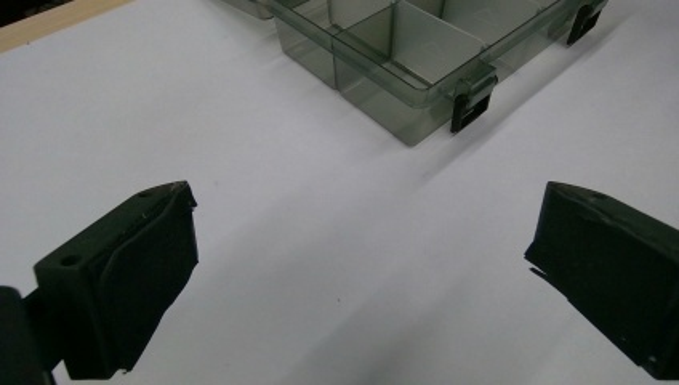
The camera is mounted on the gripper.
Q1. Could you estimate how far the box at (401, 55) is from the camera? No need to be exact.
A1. About 0.22 m

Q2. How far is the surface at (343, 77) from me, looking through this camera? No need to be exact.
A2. About 0.20 m

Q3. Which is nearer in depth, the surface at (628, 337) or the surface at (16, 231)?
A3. The surface at (628, 337)

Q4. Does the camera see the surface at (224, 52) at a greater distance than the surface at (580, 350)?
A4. Yes

